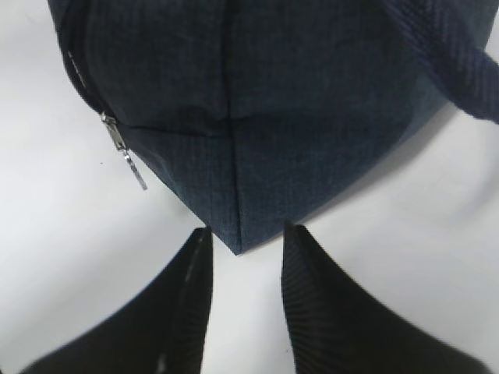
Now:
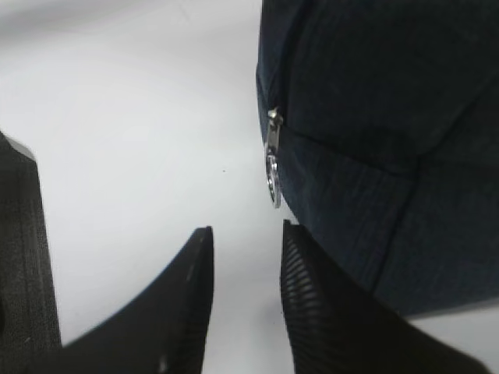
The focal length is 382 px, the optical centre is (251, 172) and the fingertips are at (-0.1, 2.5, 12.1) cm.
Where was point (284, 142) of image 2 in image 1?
[127, 136]
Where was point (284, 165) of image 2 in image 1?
[140, 152]
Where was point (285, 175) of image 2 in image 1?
[146, 159]
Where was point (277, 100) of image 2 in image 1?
[100, 106]
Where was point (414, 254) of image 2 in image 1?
[256, 191]
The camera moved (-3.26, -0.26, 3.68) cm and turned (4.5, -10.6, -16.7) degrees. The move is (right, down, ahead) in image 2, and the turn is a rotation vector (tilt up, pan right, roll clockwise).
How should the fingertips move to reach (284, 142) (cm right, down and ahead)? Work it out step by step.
In image 1: (127, 136)
Lens distortion: small
With the camera's turn undone = (127, 136) rotated by (-4.5, 10.6, 16.7) degrees = (212, 144)
Parallax in x = 212 - 284 = -72 px
Pixels from centre = 212 - 251 = -39 px
Depth = (focal length · move right - pixels from centre · move ahead) / parallax = (382 · (-3.26) - (-39) · 3.68) / (-72) = (-1245.32 - (-143.52)) / (-72) = -1101.8 / (-72) = 15.3 cm
Right of the camera = (x - centre x) · depth / focal length = (284 - 251) · 15.3 / 382 = 1.3 cm
Down from the camera = (y - centre y) · depth / focal length = (142 - 172) · 15.3 / 382 = -1.2 cm
From the fingertips = (right, down, depth) - fingertips = (1.3, -1.2, 15.3) - (-0.1, 2.5, 12.1) = (1.4, -3.7, 3.2) cm
Would the fingertips close on that exact spot? no
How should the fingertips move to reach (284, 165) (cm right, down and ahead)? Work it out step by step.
In image 1: (140, 152)
Lens distortion: small
With the camera's turn undone = (140, 152) rotated by (-4.5, 10.6, 16.7) degrees = (219, 162)
Parallax in x = 219 - 284 = -65 px
Pixels from centre = 219 - 251 = -32 px
Depth = (focal length · move right - pixels from centre · move ahead) / parallax = (382 · (-3.26) - (-32) · 3.68) / (-65) = (-1245.32 - (-117.76)) / (-65) = -1127.56 / (-65) = 17.3 cm
Right of the camera = (x - centre x) · depth / focal length = (284 - 251) · 17.3 / 382 = 1.5 cm
Down from the camera = (y - centre y) · depth / focal length = (165 - 172) · 17.3 / 382 = -0.3 cm
From the fingertips = (right, down, depth) - fingertips = (1.5, -0.3, 17.3) - (-0.1, 2.5, 12.1) = (1.6, -2.8, 5.2) cm
Would the fingertips close on that exact spot? no
